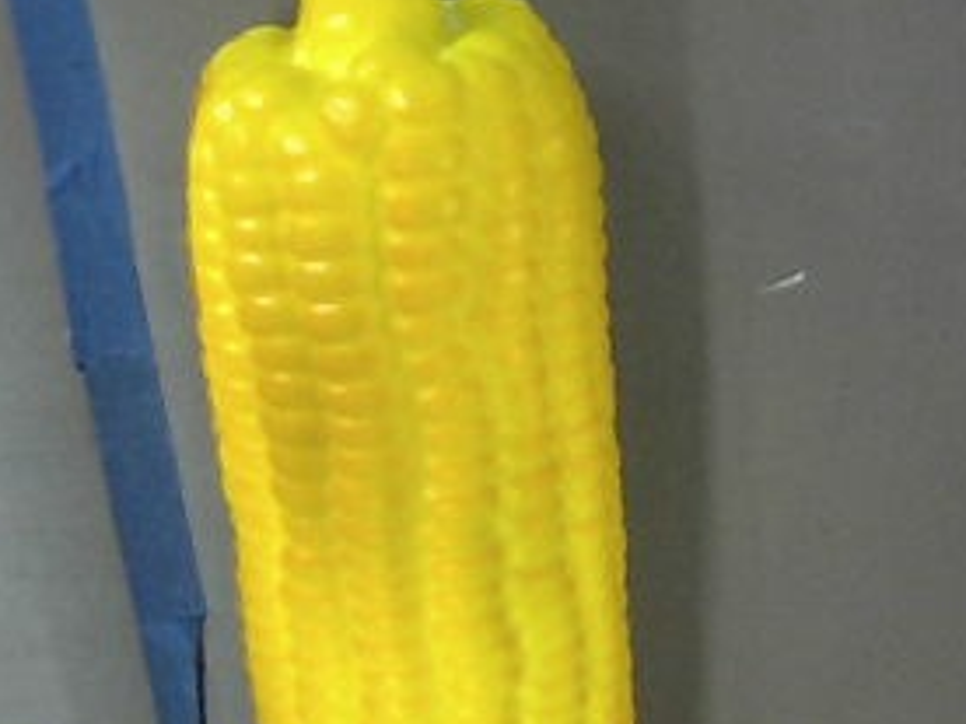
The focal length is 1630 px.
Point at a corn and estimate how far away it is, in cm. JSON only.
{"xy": [397, 173], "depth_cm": 17.1}
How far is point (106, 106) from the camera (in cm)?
21.3
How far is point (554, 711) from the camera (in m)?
0.188
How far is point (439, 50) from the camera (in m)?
0.175
